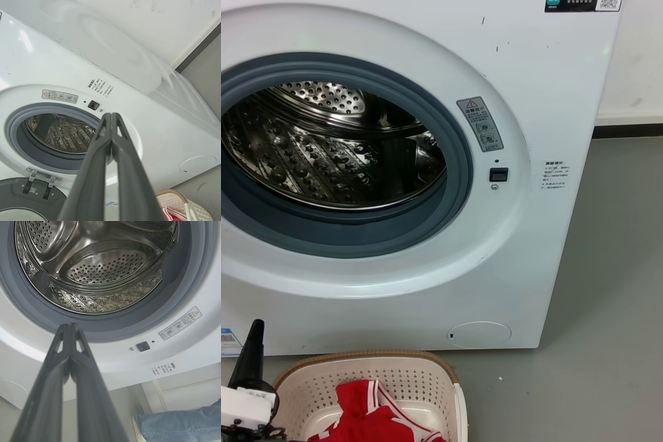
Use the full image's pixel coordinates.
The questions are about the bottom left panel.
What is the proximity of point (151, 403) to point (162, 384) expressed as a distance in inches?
9.92

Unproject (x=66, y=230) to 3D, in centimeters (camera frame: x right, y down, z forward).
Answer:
(-14.6, -34.7, 58.9)

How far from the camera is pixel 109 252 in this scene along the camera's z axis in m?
0.666

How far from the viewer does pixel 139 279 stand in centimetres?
72.4

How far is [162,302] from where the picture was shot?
1.174 feet

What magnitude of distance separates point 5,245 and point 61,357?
277 millimetres

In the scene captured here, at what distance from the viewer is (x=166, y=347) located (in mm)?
416

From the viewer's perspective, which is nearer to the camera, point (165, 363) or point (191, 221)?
point (191, 221)

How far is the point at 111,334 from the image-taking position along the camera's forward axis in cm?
39.1

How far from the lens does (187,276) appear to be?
0.314 metres

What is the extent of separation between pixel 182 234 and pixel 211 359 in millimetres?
260

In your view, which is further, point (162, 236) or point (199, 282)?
point (162, 236)

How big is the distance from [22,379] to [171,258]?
44.6cm

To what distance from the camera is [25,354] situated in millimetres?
397

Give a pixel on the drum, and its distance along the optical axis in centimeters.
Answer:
(96, 249), 64.8 centimeters

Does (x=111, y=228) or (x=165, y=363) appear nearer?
(x=165, y=363)

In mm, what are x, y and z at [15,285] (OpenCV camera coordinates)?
(-173, -85, 307)

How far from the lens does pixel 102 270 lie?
0.711m
